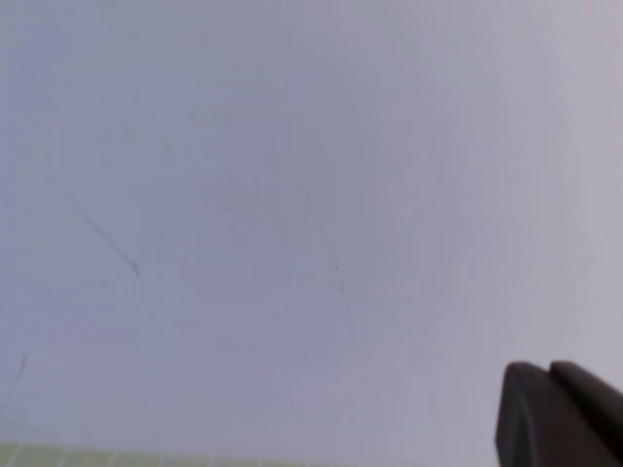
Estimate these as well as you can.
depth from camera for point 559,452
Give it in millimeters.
84 millimeters

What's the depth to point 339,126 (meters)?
0.381 meters

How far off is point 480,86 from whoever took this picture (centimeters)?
36.9 centimeters

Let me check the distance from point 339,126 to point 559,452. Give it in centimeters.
31.6 centimeters

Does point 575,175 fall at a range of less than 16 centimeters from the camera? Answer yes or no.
no

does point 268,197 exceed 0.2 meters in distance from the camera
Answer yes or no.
yes

